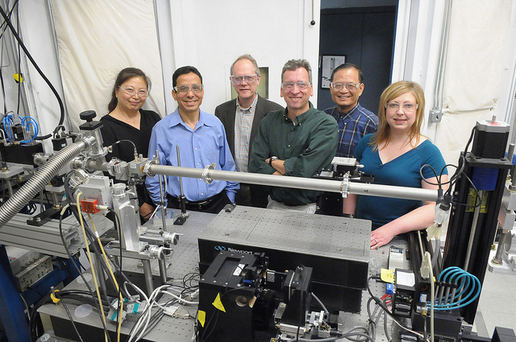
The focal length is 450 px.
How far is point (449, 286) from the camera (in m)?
1.410
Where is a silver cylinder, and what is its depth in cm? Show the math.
Pixel: (298, 182)
Opposite edges: (148, 167), (436, 196)
Apparent size = √((436 - 148)² + (196 - 167)²) = 289 px
Actual size ≈ 103.4 cm
Distance = focal length · actual size / apparent size = 450 · 103.4 / 289 = 161.0 cm
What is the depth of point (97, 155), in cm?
166.5
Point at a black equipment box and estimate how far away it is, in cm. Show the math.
Pixel: (297, 248)
Opposite edges: (205, 227), (367, 267)
Apparent size = √((367 - 205)² + (267 - 227)²) = 167 px
Actual size ≈ 60.4 cm
Distance = focal length · actual size / apparent size = 450 · 60.4 / 167 = 162.8 cm
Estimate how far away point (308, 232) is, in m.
1.697
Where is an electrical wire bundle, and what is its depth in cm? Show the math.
Pixel: (455, 289)
Opposite edges: (429, 304), (476, 277)
Apparent size = √((476 - 429)² + (304 - 277)²) = 54 px
Actual size ≈ 17.2 cm
Distance = focal length · actual size / apparent size = 450 · 17.2 / 54 = 143.3 cm
